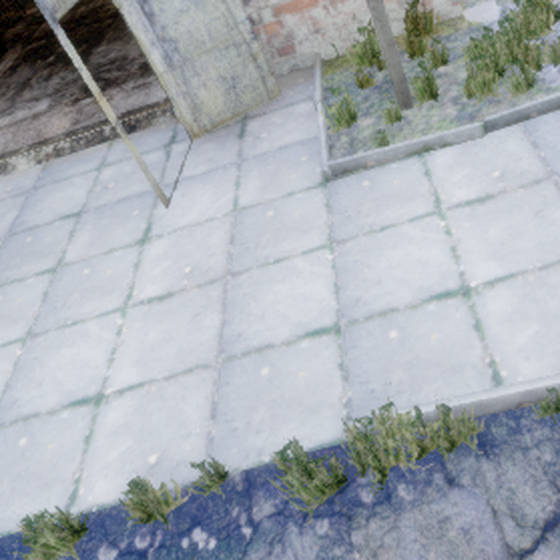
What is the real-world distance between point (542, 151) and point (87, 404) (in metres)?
4.40

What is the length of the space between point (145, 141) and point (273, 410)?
5282mm

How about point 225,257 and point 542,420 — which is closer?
point 542,420

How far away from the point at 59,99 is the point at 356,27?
5388 mm

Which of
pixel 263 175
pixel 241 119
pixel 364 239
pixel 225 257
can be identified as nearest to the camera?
pixel 364 239

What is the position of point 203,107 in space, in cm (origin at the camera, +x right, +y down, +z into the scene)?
(-87, -208, 770)

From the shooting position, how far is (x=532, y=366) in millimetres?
3996

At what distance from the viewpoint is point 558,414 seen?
146 inches

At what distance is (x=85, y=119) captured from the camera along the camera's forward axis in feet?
32.5

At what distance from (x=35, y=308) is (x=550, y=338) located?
16.2 feet

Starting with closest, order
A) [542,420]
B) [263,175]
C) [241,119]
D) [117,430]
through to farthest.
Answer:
[542,420]
[117,430]
[263,175]
[241,119]

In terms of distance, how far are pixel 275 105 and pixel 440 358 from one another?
4843 millimetres

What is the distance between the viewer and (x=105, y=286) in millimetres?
6586

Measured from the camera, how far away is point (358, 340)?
476cm

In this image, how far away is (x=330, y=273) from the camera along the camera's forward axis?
5411mm

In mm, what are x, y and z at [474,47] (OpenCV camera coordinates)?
(2270, -2716, 7018)

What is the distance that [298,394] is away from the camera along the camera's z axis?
4632mm

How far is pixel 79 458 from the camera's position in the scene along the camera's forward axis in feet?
16.6

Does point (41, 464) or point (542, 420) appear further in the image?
point (41, 464)

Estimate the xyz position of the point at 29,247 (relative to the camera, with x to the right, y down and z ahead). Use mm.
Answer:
(-2782, -409, 7764)

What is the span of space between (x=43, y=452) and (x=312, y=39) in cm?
593

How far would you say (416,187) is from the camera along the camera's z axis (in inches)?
228

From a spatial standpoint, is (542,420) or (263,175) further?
(263,175)
